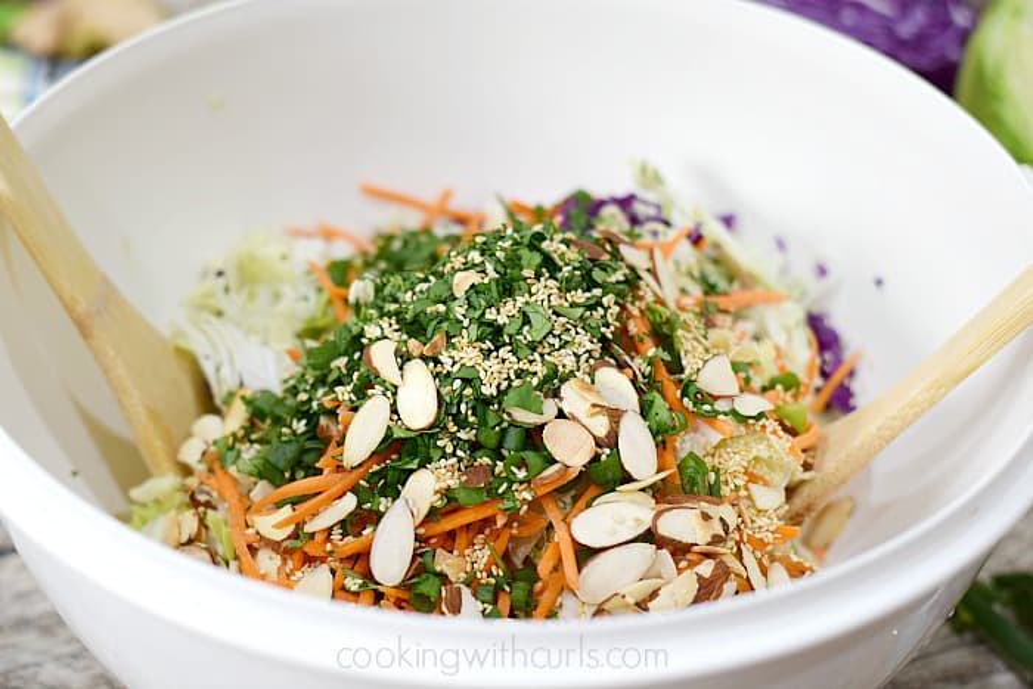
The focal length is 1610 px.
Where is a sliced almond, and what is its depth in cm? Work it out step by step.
Pixel: (393, 545)
Endpoints: (384, 584), (402, 500)
Size in pixels = √((402 - 384)² + (584 - 500)²) = 86 px
Actual size ≈ 2.1 cm
Depth = focal length · actual size / size in pixels = 1610 · 2.1 / 86 = 39.3 cm
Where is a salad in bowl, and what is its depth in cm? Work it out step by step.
Pixel: (509, 413)
Endpoints: (197, 425), (852, 402)
Size in pixels = √((852 - 197)² + (425 - 402)²) = 655 px
Actual size ≈ 16.9 cm
Depth = focal length · actual size / size in pixels = 1610 · 16.9 / 655 = 41.5 cm
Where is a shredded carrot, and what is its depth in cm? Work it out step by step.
Pixel: (415, 202)
Endpoints: (359, 188), (483, 219)
Size in pixels = √((483 - 359)² + (219 - 188)²) = 128 px
Actual size ≈ 4.2 cm
Depth = focal length · actual size / size in pixels = 1610 · 4.2 / 128 = 52.8 cm
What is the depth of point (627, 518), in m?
0.383
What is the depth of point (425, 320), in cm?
41.5
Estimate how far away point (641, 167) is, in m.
0.513
